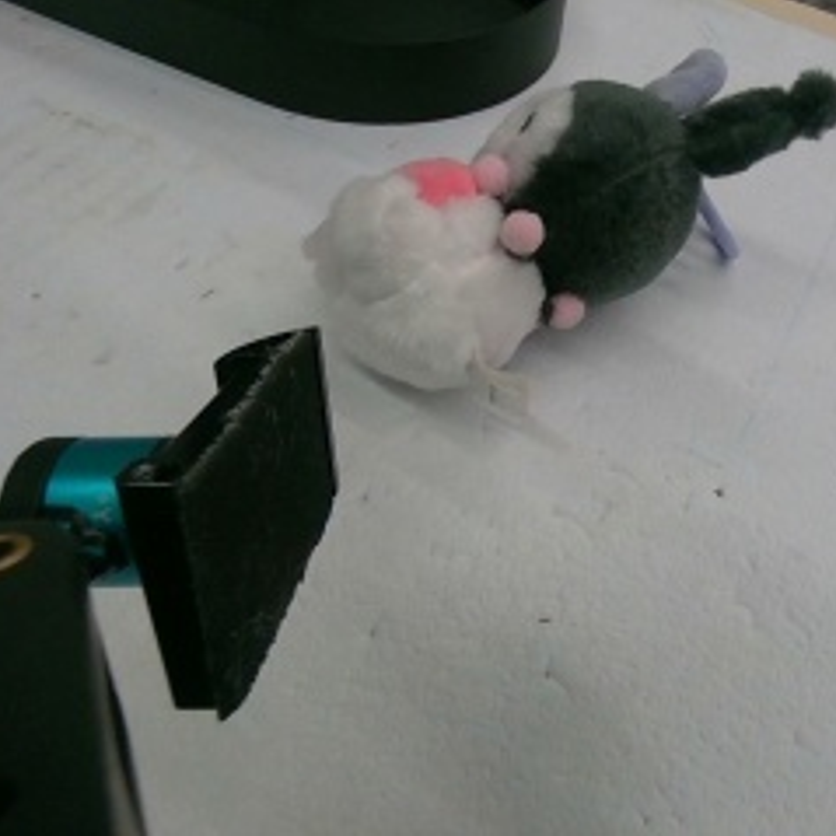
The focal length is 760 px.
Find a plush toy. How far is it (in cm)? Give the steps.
Position in the image: (466, 253)
Opposite edges: (535, 100), (624, 290)
Span in the image = √((624 - 535)² + (290 - 100)²) = 210 px
True span ≈ 5.0 cm
Depth = focal length × true span / span in the image = 760 × 5.0 / 210 = 18.1 cm
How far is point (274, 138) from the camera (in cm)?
25.6
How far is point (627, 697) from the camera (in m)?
0.16
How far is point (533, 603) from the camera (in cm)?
16.7
